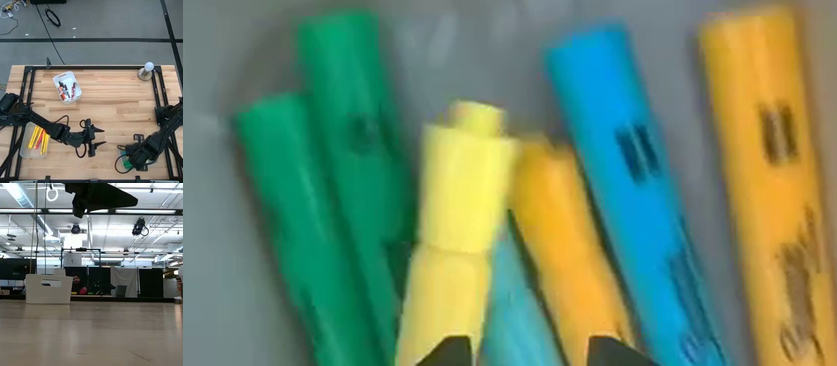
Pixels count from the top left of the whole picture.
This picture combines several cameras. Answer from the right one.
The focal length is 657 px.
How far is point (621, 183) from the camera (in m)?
0.133
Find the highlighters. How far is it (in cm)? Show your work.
Pixel: (779, 271)
Opposite edges: (741, 250), (827, 238)
Span in the image = √((827 - 741)² + (250 - 238)²) = 87 px
Real span ≈ 1.8 cm
Distance from the camera = focal length · real span / span in the image = 657 · 1.8 / 87 = 13.6 cm
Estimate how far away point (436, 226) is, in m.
0.130
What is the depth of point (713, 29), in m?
0.132
